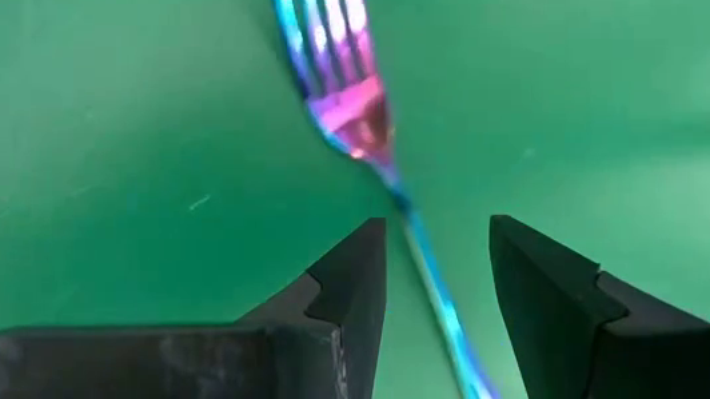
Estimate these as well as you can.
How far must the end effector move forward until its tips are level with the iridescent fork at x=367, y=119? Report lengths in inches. around 1.6 in
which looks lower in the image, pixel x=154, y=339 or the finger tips pixel x=154, y=339
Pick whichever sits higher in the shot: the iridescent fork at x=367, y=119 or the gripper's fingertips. the iridescent fork at x=367, y=119
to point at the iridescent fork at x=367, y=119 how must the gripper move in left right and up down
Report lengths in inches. 0.8 in to the left, then 0.8 in up
